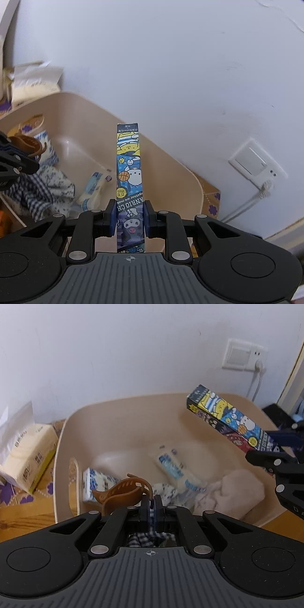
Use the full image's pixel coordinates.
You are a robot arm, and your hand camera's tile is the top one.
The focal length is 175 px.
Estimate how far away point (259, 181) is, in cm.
37.4
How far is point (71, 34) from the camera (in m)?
0.34
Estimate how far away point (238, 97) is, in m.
0.29
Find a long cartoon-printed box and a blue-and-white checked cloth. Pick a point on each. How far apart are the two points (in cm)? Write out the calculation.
Long cartoon-printed box: at (130, 167), depth ≈ 15.3 cm
Blue-and-white checked cloth: at (37, 186), depth ≈ 22.5 cm
Offset across the image ≈ 13.7 cm
Depth offset = 22.5 − 15.3 = 7.2 cm
Total distance = √(offset across the image² + depth offset²) = √(13.7² + 7.2²) = 15.5 cm
